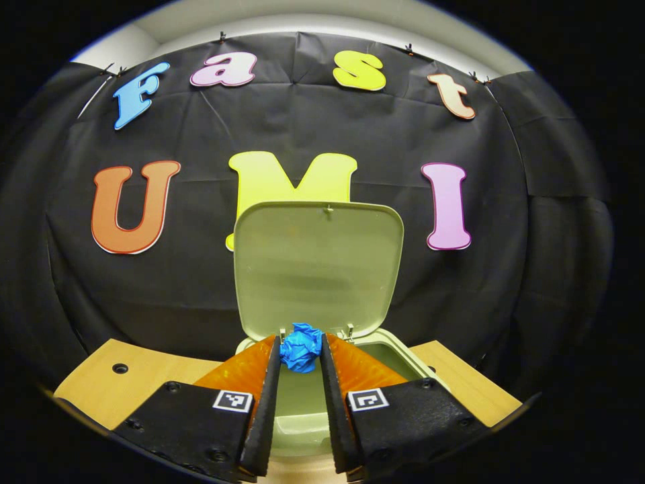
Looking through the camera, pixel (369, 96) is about 52.3 centimeters away.
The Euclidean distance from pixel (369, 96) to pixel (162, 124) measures 62.2 centimeters.
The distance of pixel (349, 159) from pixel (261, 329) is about 48.4 centimeters.
